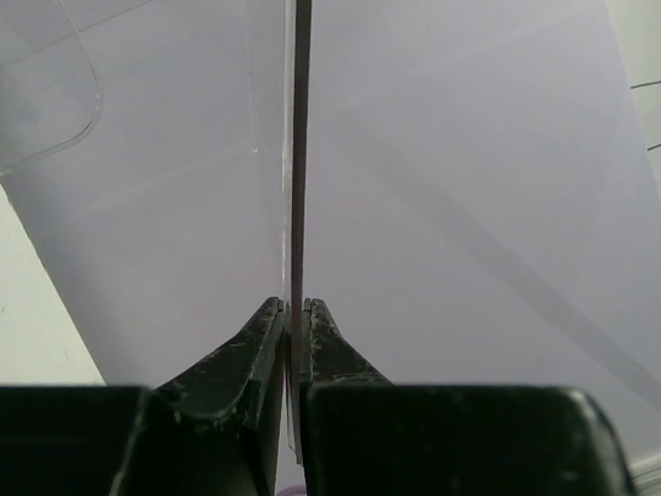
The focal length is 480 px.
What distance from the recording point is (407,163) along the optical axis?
2.506 feet

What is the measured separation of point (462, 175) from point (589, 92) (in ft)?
0.763

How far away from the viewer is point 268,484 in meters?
0.072

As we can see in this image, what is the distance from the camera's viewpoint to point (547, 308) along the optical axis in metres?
0.816

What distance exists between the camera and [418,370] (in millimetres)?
821

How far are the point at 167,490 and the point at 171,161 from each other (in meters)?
0.763

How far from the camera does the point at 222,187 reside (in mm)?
757

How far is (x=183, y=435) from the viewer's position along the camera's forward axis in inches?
1.63

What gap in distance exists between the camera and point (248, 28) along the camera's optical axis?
720 millimetres

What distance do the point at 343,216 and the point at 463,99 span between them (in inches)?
10.20

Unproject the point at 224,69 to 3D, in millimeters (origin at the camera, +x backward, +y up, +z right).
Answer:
(-728, 273, -163)

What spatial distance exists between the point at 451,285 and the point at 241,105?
44.4cm

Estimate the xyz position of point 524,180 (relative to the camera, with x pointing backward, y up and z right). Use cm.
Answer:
(-77.8, 10.8, 31.0)

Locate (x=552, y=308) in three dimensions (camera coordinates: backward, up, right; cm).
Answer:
(-81.6, -10.2, 37.3)

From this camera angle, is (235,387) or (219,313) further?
(219,313)

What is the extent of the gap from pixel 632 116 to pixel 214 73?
0.658 m

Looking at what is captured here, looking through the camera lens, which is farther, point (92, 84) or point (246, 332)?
point (92, 84)

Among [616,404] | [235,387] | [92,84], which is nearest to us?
[235,387]

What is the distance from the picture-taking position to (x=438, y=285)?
799 mm

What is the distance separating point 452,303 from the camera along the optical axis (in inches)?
31.71

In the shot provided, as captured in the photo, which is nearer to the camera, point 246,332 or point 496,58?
point 246,332

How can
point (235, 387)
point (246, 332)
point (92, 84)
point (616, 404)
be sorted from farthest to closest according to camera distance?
point (616, 404) → point (92, 84) → point (246, 332) → point (235, 387)

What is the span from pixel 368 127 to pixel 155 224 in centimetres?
37.1
